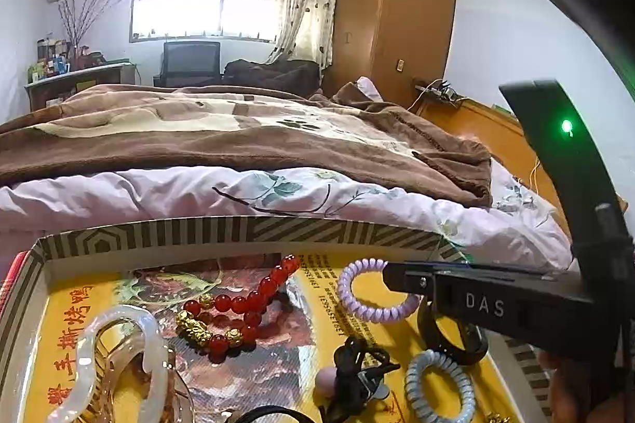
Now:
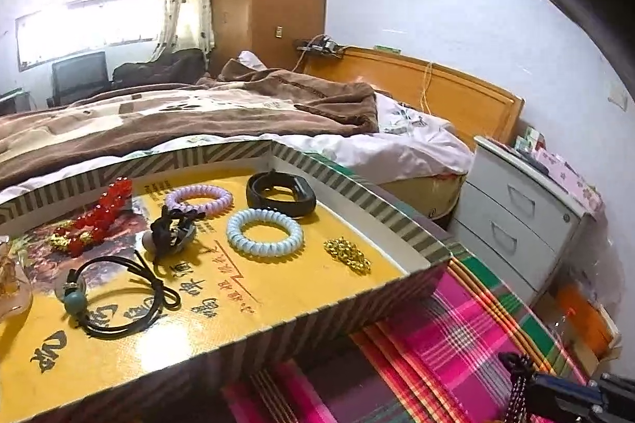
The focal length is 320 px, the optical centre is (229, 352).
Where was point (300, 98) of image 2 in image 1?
[416, 143]
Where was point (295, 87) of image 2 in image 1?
[412, 130]
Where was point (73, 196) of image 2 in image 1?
[208, 243]
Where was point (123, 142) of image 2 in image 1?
[244, 154]
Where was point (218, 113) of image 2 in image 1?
[340, 144]
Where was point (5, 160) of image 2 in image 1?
[104, 134]
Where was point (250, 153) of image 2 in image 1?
[417, 244]
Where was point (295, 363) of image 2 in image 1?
out of view
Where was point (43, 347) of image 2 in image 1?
out of view
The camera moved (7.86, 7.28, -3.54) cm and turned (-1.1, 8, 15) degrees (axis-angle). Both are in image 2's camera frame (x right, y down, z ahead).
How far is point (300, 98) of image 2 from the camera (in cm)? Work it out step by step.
Same point in image 1: (416, 143)
Lens distortion: too large to triangulate
Depth by eye ≈ 104.3 cm
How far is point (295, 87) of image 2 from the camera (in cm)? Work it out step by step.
Same point in image 1: (412, 130)
Lens distortion: too large to triangulate
Depth by eye ≈ 108.7 cm
